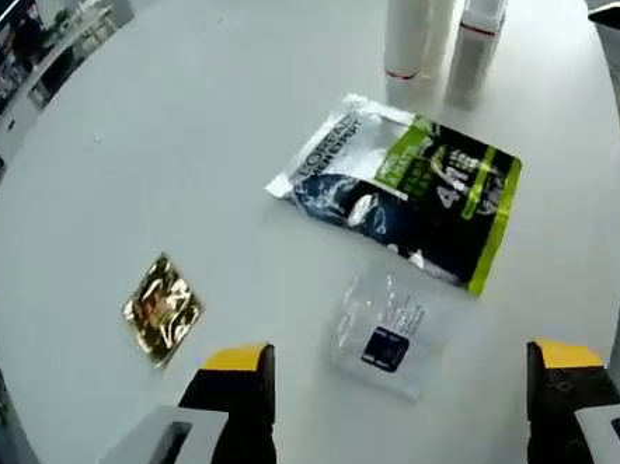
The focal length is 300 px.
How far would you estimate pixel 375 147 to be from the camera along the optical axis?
210mm

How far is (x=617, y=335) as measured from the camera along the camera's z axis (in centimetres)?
11.3

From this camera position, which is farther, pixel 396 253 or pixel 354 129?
pixel 354 129

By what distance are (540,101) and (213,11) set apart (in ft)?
1.837

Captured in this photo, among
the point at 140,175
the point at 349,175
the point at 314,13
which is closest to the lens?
the point at 349,175

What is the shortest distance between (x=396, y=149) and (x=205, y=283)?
168 mm

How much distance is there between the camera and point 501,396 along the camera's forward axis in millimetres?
128

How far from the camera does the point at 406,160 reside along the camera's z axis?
19.9cm

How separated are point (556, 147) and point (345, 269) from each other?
211mm

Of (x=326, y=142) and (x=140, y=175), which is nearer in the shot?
(x=326, y=142)

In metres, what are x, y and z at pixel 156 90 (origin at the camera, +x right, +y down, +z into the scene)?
(-0.221, -0.179, 0.329)

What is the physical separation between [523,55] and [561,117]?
0.377 feet

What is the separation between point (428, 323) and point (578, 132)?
0.240 meters

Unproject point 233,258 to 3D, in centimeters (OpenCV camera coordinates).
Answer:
(-5.4, 1.8, 20.1)

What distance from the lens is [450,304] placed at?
158mm

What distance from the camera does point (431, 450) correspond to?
12.6 centimetres

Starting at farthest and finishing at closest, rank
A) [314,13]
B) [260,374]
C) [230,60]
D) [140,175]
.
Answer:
[314,13] → [230,60] → [140,175] → [260,374]

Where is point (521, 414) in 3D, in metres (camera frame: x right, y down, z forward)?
(0.115, 0.114, 0.119)

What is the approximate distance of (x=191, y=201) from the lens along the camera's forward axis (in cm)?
23.1

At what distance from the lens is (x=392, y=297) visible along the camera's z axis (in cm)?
16.8

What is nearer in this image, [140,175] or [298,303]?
[298,303]

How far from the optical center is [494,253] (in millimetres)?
162

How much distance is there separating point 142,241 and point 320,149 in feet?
0.557
